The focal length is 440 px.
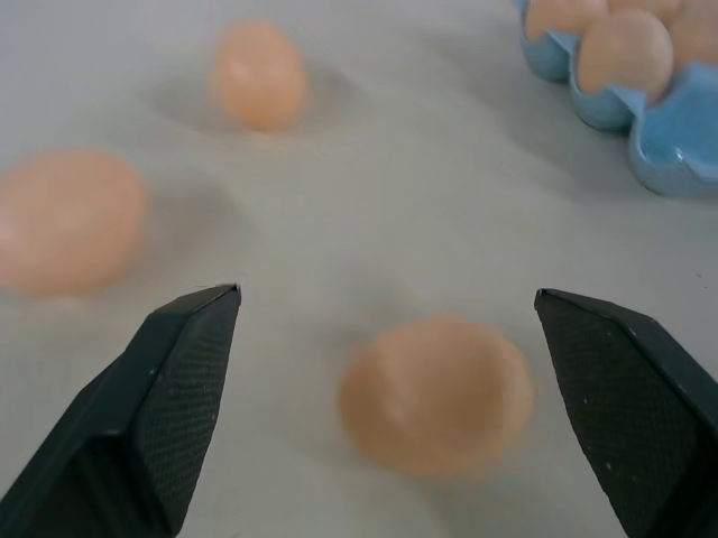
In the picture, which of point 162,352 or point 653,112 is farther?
point 653,112

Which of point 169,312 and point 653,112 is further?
point 653,112

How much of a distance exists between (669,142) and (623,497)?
189 mm

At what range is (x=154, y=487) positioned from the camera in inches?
2.41

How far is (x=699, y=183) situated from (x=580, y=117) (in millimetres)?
66

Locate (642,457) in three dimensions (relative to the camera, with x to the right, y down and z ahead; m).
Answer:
(0.043, 0.029, 0.066)

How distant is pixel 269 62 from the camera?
0.190 meters

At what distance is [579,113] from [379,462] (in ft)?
0.688

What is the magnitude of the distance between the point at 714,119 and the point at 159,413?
0.815 feet

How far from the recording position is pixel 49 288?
0.142m

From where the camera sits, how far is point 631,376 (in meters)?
0.069

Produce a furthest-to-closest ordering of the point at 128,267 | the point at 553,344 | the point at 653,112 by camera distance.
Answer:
the point at 653,112, the point at 128,267, the point at 553,344

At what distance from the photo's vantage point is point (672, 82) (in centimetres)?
20.0

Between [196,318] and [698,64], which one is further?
[698,64]

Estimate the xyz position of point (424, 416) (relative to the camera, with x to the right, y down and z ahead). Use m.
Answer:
(0.017, 0.037, 0.112)

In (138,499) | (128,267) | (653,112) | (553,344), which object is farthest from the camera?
(653,112)

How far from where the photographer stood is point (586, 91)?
22.3cm

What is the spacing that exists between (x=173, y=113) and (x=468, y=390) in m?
0.183

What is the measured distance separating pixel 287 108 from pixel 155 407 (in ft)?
0.522

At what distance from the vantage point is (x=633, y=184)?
20.7cm

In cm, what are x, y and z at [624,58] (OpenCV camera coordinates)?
(12.4, -9.9, 20.3)

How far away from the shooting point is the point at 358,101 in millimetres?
226

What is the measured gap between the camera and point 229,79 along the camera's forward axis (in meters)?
0.193
